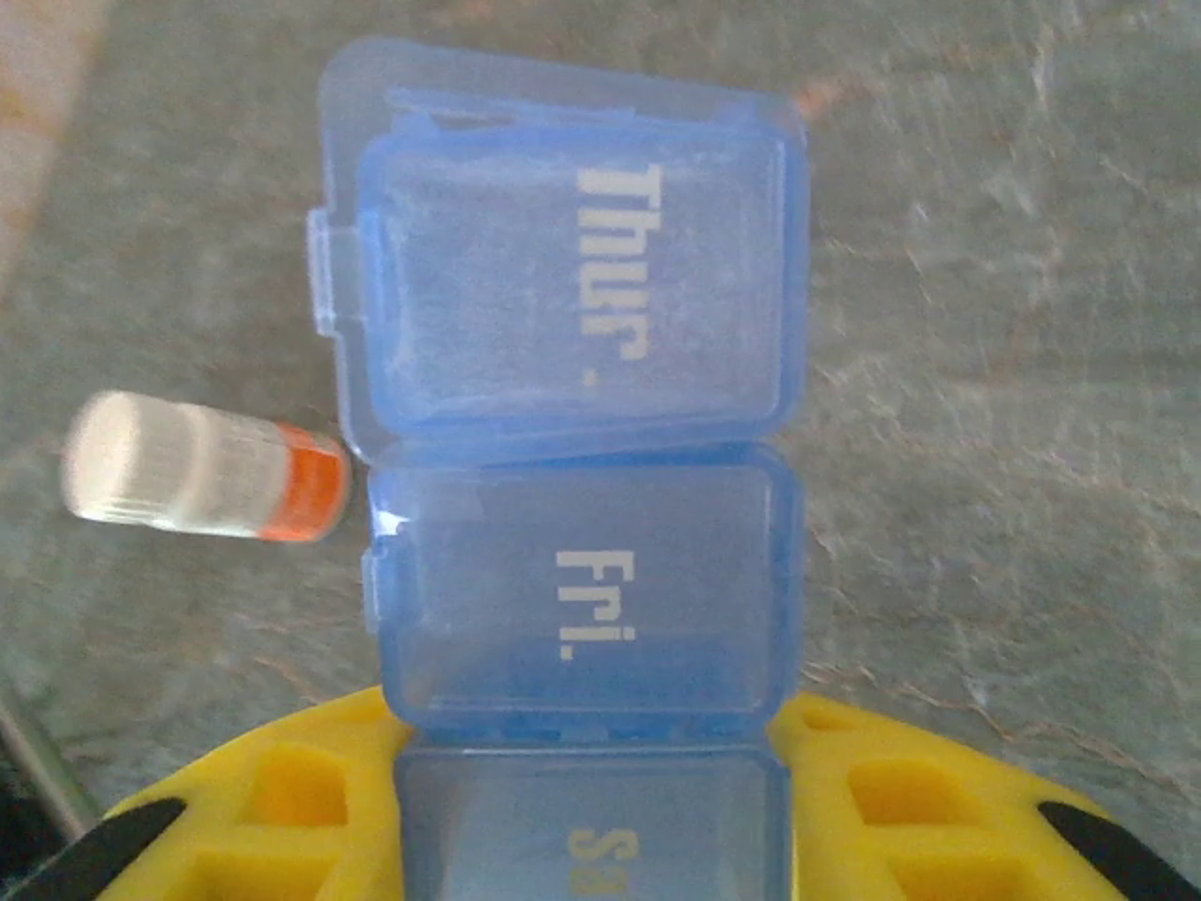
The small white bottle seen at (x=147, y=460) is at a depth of 22.3 cm.
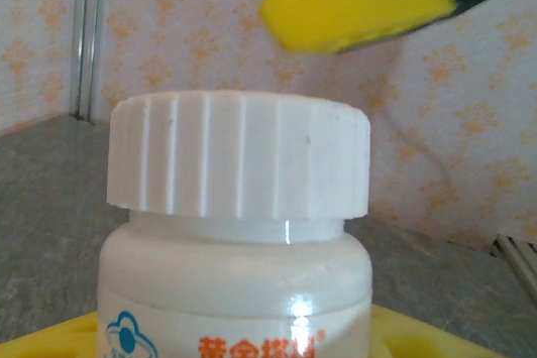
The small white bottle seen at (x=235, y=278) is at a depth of 5.2 cm.
